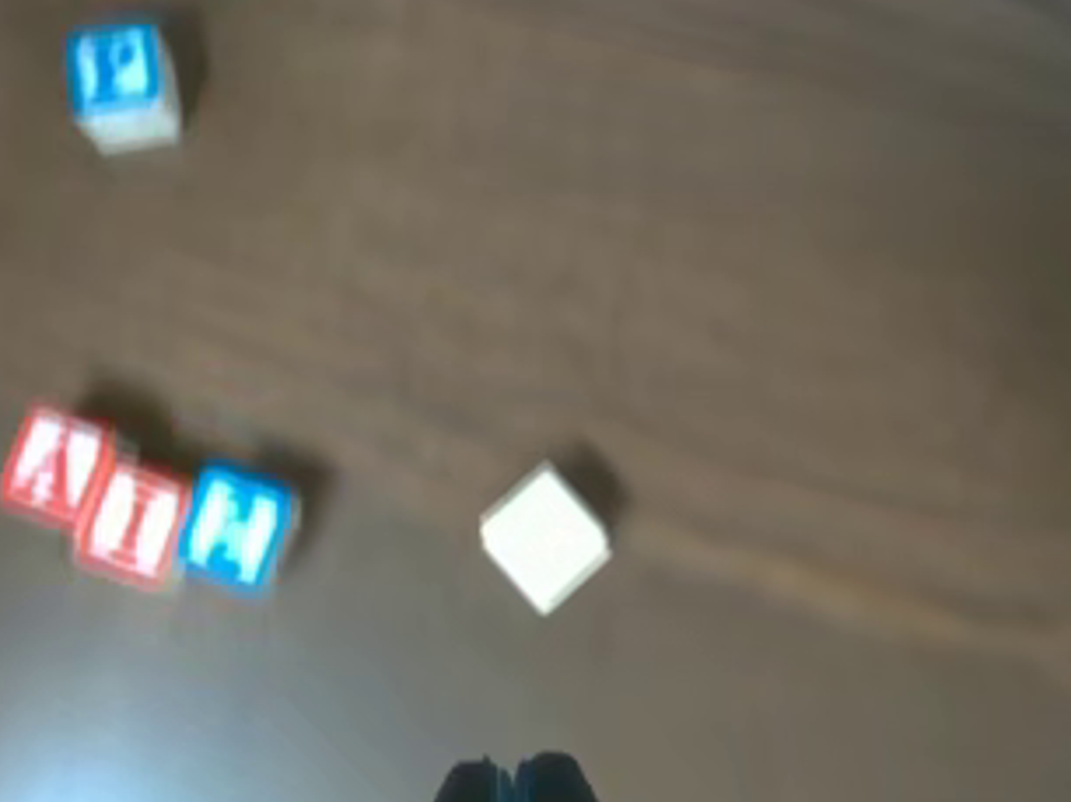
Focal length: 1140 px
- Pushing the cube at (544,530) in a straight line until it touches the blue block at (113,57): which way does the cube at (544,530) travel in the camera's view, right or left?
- left
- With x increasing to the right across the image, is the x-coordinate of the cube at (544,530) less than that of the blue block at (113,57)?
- no
